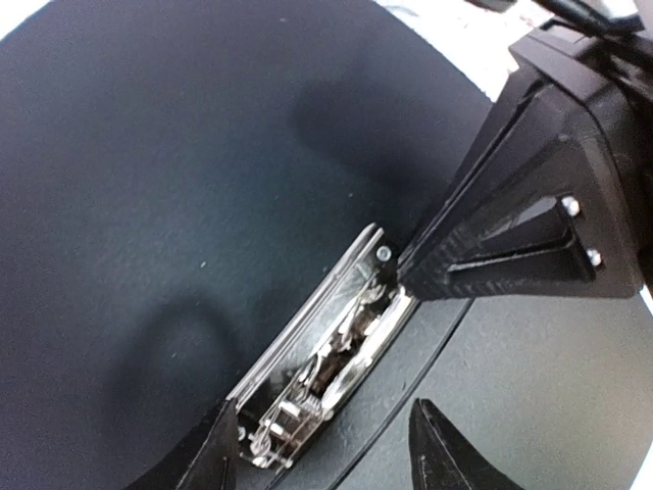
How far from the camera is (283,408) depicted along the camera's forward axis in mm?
116

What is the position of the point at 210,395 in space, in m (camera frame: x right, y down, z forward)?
(-0.040, 0.056, 0.112)

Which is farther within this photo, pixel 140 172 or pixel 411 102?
pixel 411 102

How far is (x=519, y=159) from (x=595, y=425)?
194 mm

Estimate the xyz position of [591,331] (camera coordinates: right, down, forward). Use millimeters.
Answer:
(154, 52, 154)

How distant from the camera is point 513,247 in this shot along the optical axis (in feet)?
0.337

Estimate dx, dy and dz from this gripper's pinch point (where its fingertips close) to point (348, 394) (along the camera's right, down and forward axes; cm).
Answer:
(0.9, 0.6, 2.9)

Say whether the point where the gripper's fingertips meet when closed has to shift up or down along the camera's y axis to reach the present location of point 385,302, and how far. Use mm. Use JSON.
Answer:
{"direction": "up", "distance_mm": 28}

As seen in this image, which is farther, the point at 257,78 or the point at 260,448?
the point at 257,78

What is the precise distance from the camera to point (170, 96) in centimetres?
13.0

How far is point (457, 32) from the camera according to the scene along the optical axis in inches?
6.82

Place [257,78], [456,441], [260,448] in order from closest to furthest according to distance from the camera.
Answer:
[456,441], [260,448], [257,78]

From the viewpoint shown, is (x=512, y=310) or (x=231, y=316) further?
(x=512, y=310)

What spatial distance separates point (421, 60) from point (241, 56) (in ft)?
0.302

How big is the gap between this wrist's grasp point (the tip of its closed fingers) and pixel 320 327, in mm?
36

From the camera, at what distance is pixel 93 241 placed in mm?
114

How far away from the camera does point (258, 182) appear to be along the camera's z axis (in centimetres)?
13.1

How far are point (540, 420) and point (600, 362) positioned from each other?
59 millimetres

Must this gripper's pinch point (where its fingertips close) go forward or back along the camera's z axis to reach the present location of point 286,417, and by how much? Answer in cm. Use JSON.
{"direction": "forward", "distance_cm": 2.2}

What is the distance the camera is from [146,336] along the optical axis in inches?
4.40

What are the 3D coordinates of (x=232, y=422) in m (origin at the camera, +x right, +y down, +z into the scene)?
(-0.026, 0.052, 0.088)

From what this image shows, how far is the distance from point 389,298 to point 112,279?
0.106 m

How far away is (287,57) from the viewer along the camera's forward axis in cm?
14.5

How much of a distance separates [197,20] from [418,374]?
190 mm

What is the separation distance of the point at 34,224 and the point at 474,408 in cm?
20.4

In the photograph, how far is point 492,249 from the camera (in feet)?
0.349

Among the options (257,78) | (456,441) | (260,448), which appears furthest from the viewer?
(257,78)
